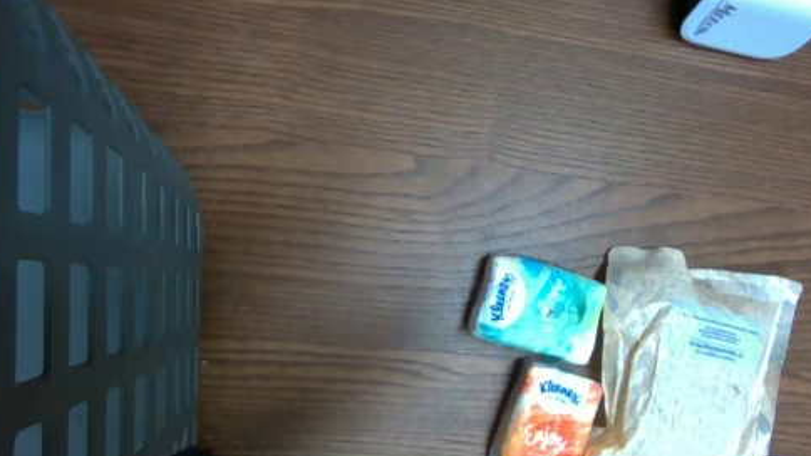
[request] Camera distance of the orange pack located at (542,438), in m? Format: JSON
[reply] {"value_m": 0.331}
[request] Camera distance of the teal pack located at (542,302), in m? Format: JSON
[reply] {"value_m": 0.328}
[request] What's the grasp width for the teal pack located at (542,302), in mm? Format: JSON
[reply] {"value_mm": 74}
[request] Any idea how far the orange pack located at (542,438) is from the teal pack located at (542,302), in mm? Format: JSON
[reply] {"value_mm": 83}
